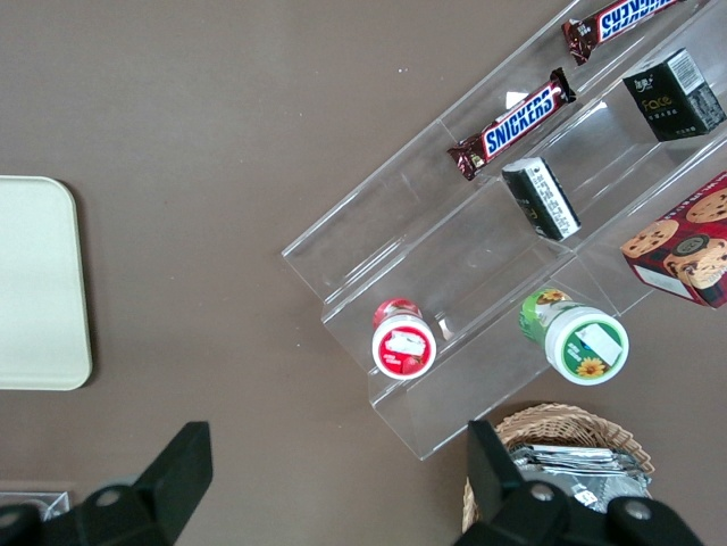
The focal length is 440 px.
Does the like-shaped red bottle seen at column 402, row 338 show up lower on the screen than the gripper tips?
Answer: no
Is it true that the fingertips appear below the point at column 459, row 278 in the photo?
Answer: yes
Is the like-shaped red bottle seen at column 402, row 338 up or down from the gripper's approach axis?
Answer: down
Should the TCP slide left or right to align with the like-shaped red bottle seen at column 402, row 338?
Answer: right
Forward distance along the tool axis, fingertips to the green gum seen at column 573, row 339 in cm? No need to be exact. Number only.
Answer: 16
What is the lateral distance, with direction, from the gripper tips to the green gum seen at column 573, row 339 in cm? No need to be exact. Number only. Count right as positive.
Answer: +15
